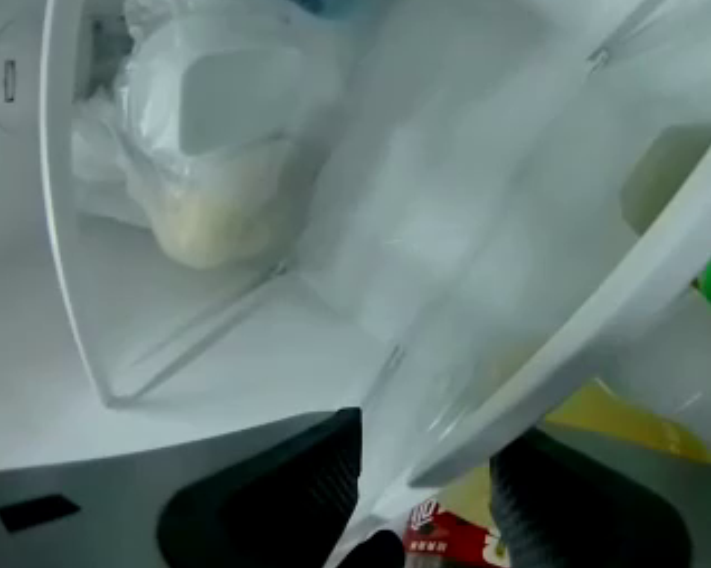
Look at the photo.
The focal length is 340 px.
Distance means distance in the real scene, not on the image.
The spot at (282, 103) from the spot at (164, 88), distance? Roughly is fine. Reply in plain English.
That's roughly 11 cm.
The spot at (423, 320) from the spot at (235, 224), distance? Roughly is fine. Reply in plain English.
That's roughly 24 cm.
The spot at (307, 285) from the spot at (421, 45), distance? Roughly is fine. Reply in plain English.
That's roughly 34 cm.
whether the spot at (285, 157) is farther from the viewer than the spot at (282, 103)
Yes.
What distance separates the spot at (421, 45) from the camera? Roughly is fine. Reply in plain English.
It's about 27 cm away.
